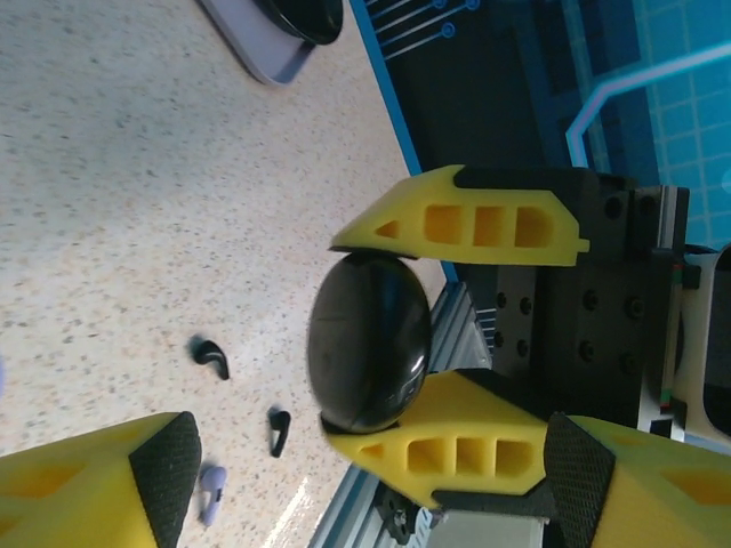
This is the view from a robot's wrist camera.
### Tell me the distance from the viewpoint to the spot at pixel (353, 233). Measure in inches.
Approximately 4.7 in.

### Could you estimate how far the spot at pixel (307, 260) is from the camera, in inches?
Depth: 15.5 in.

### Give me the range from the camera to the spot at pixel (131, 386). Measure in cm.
24.2 cm or so.

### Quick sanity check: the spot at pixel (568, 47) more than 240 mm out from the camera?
Yes

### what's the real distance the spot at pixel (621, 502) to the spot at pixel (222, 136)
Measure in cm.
I get 32.9 cm.

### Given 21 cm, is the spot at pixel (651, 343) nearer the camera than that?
Yes

